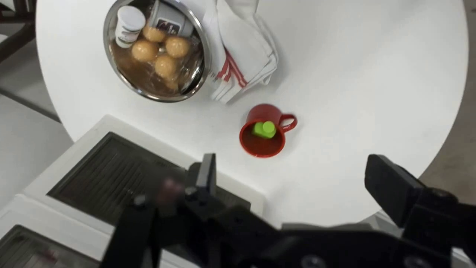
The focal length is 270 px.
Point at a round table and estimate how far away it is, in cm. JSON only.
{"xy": [357, 75], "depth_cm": 52.8}
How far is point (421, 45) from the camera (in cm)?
47.9
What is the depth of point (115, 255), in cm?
8.2
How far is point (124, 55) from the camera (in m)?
0.51
